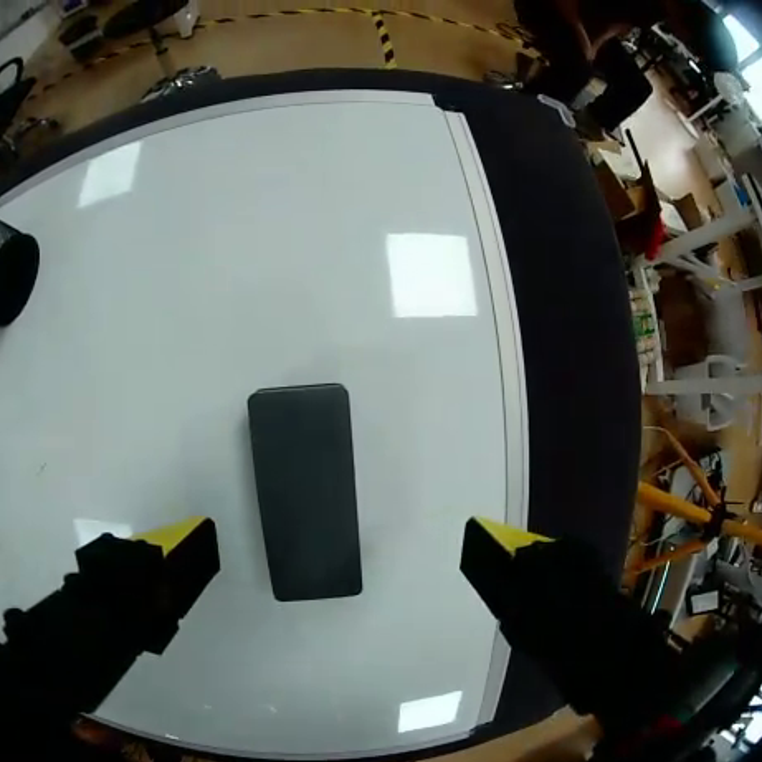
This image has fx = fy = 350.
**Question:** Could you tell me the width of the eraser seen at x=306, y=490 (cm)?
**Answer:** 4.6

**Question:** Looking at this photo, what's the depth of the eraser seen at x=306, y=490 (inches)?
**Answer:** 6.2

